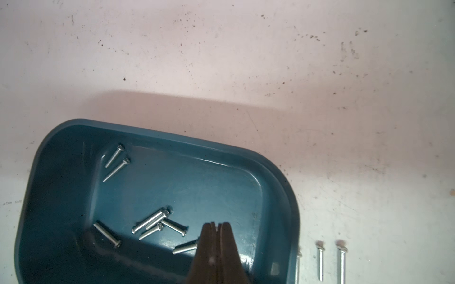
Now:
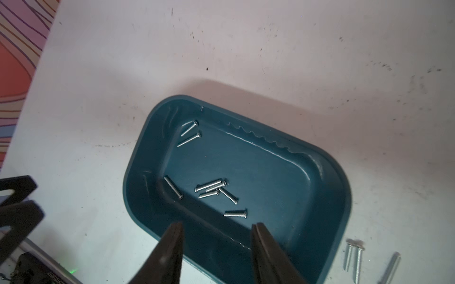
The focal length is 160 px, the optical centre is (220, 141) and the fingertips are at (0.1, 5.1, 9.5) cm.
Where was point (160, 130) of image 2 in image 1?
[79, 166]
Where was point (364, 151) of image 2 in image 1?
[311, 136]
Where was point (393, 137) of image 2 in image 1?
[337, 113]
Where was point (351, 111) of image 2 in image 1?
[289, 94]
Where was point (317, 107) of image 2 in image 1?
[253, 98]
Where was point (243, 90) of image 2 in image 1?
[170, 95]
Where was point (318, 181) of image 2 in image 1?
[269, 184]
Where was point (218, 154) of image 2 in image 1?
[154, 179]
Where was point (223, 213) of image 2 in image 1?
[172, 251]
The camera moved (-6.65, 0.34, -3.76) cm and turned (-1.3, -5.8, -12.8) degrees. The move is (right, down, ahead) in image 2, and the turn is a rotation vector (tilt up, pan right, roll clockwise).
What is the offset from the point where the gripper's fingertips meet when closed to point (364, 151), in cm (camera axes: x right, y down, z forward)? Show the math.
Match in image 1: (311, 136)
Lens distortion: small
Without the rotation = (311, 136) rotated by (1.3, 5.8, 12.8) degrees = (333, 155)
Disparity in x = 333 − 364 = -31 px
Pixels from centre = 333 − 220 = 113 px
Depth = (focal length × move right − pixels from centre × move ahead) / disparity = (160 × (-6.65) − 113 × (-3.76)) / (-31) = (-1064 − (-424.88)) / (-31) = -639.12 / (-31) = 20.6 cm
Right of the camera ≈ 18.7 cm
Down from the camera ≈ 1.2 cm
Offset = (right, down, depth) − fingertips = (18.7, 1.2, 20.6) − (0.1, 5.1, 9.5) = (18.6, -3.9, 11.1) cm
Between the fingers? no
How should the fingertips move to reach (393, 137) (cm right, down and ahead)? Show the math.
Match in image 1: (337, 113)
Lens distortion: small
Without the rotation = (337, 113) rotated by (1.3, 5.8, 12.8) degrees = (368, 138)
Disparity in x = 368 − 393 = -25 px
Pixels from centre = 368 − 220 = 148 px
Depth = (focal length × move right − pixels from centre × move ahead) / disparity = (160 × (-6.65) − 148 × (-3.76)) / (-25) = (-1064 − (-556.48)) / (-25) = -507.52 / (-25) = 20.3 cm
Right of the camera ≈ 22.1 cm
Down from the camera ≈ -0.5 cm
Offset = (right, down, depth) − fingertips = (22.1, -0.5, 20.3) − (0.1, 5.1, 9.5) = (22.0, -5.6, 10.8) cm
Between the fingers? no
